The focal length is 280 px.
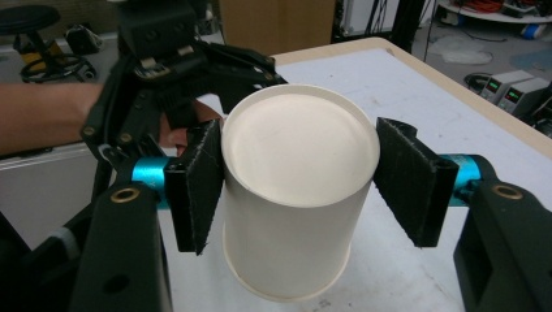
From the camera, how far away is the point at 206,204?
0.084 meters

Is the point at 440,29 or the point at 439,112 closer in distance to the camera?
the point at 439,112

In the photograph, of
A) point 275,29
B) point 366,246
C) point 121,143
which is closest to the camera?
point 121,143

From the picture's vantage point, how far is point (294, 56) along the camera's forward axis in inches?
23.26

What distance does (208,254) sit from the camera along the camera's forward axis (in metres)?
0.270

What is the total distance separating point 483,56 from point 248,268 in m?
2.509

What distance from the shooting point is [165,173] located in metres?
0.070

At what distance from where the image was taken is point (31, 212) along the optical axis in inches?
41.62

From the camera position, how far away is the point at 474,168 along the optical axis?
7.5 cm

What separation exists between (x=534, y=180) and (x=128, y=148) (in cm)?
42.1

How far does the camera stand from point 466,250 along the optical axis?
2.82 inches

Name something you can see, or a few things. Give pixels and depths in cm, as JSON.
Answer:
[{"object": "smooth tapered paper cup", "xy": [296, 189], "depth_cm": 8.5}]

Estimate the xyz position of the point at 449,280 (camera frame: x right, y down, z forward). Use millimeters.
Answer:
(154, 110, 248)

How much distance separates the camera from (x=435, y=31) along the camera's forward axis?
233.1cm

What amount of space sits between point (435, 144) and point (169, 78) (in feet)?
1.123

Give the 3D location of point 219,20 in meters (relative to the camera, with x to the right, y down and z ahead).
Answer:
(-0.394, -0.948, 1.972)

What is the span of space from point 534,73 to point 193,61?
2418mm

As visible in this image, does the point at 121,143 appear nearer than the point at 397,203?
No
